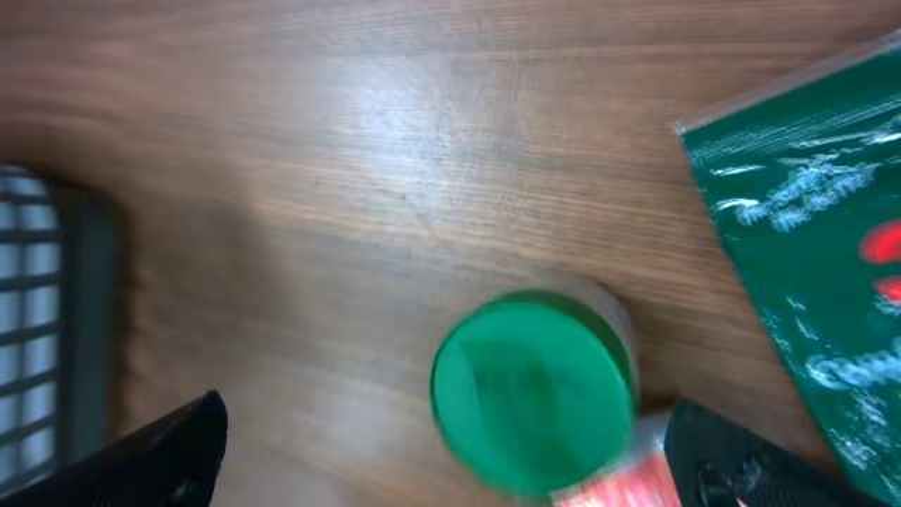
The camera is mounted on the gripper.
Operator: In the wrist cam, what up/down offset separates the end effector's pointing axis from the teal packet, in centimeters?
Robot: up: 3.5 cm
Operator: How far should I advance the hand so its fingertips are level with the teal packet, in centimeters?
Robot: approx. 10.5 cm
Operator: Could you work out how far sideways the hand must move to line up with the teal packet, in centimeters?
Robot: right: 13.4 cm
